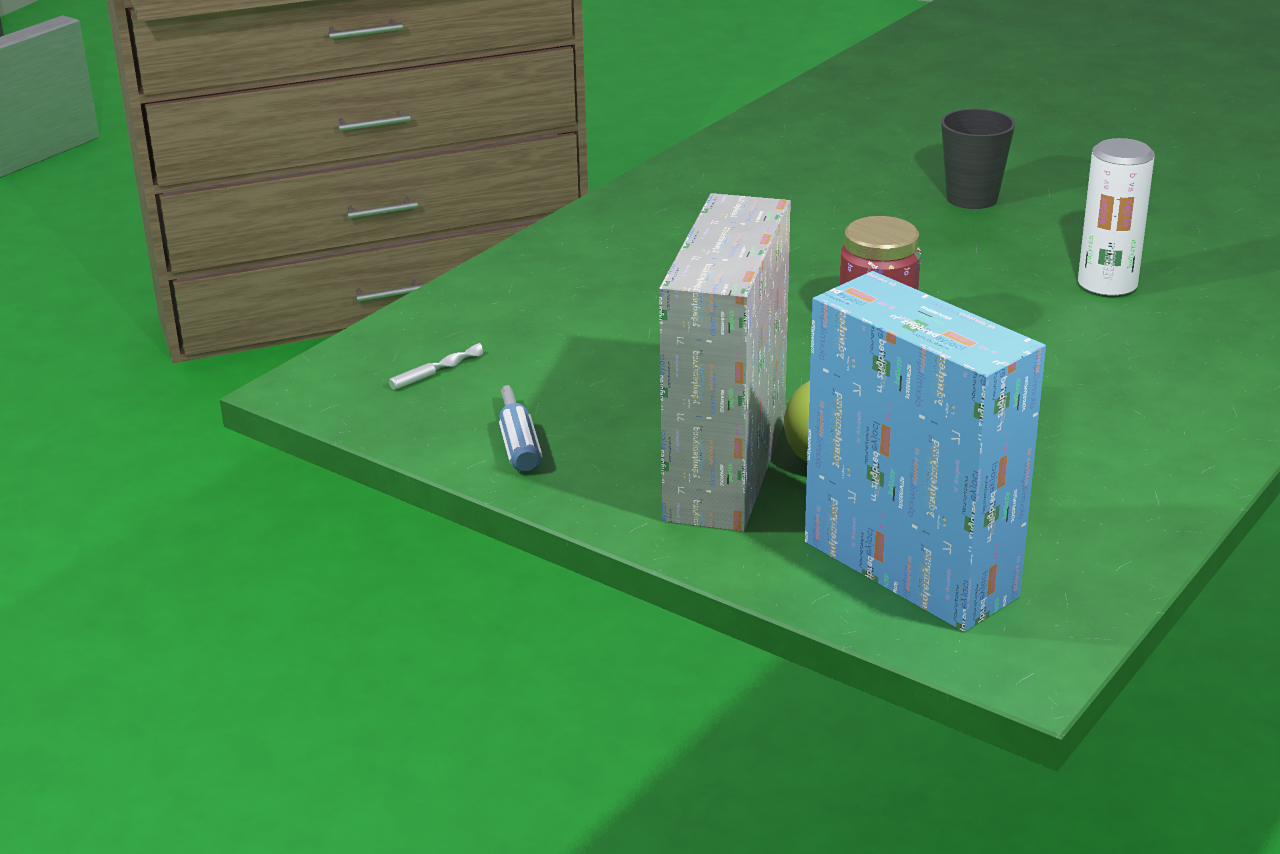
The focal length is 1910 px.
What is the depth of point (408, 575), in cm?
261.2
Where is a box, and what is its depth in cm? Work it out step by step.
Position in the image: (723, 360)
Edge pixels: (717, 527), (726, 195)
Span in pixels = √((726 − 717)² + (527 − 195)²) = 332 px
Physical span ≈ 24.9 cm
Depth = focal length × physical span / span in pixels = 1910 × 24.9 / 332 = 143.2 cm
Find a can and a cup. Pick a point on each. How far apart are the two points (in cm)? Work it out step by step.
Can: at (1115, 217), depth ≈ 167.1 cm
Cup: at (975, 155), depth ≈ 184.5 cm
Difference across the image ≈ 12.1 cm
Depth difference = 184.5 − 167.1 = 17.4 cm
Distance = √(difference across the image² + depth difference²) = √(12.1² + 17.4²) = 21.2 cm
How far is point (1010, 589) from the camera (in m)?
1.313
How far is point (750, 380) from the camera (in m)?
1.354
